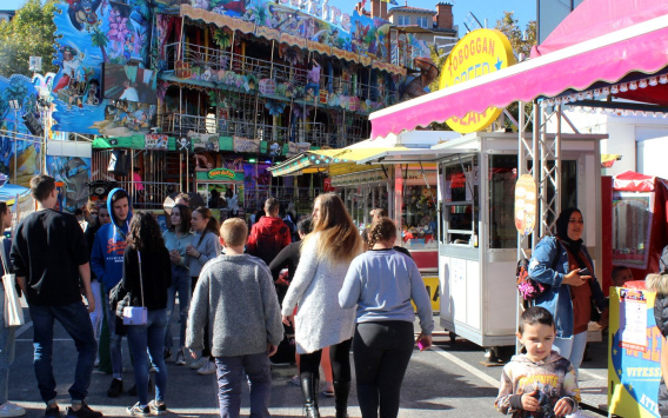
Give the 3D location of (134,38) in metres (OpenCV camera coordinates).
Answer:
(-9.17, -7.83, 30.31)

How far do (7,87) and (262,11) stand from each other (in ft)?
51.5

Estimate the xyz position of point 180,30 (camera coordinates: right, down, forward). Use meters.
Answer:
(-7.57, -8.80, 32.52)

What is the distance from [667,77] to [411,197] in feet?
17.4

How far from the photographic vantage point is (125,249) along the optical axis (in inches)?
224

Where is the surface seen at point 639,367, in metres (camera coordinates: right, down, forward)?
(2.31, 1.20, 4.86)

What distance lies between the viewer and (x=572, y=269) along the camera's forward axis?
536 cm

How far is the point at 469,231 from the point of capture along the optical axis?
7930mm

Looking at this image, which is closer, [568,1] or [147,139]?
[568,1]

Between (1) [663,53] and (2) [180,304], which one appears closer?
(1) [663,53]

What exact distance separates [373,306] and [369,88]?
1540 inches

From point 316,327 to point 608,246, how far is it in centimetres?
515

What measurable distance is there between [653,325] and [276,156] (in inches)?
1207

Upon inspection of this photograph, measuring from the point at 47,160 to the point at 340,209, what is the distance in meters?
28.8

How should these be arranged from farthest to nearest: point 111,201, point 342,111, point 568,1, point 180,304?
point 342,111
point 568,1
point 180,304
point 111,201

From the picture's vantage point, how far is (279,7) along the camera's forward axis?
36.4 metres

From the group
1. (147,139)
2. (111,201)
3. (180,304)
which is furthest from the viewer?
(147,139)

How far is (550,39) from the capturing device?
627 centimetres

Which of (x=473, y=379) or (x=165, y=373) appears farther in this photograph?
(x=473, y=379)

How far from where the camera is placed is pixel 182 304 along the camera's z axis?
7.47 m

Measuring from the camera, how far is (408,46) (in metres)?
45.4

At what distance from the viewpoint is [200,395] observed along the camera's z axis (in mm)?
6186

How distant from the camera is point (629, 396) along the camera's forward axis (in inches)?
195
